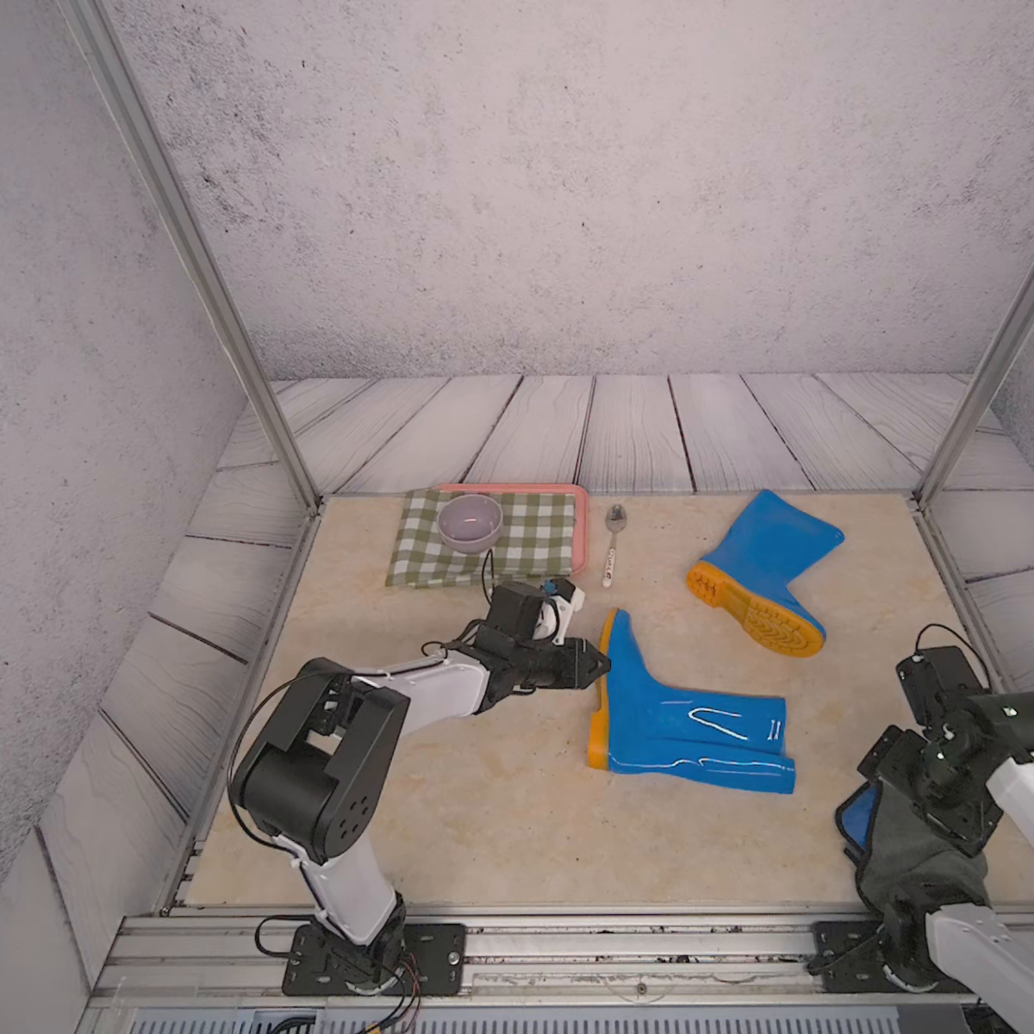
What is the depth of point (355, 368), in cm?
106.1
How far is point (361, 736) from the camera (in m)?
0.49
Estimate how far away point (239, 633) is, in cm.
103.1
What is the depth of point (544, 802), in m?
0.87
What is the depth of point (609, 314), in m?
0.99
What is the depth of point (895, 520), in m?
1.21
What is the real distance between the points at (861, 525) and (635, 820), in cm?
68.9
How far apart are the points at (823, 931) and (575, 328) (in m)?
0.88
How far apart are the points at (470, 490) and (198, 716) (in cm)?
57.0
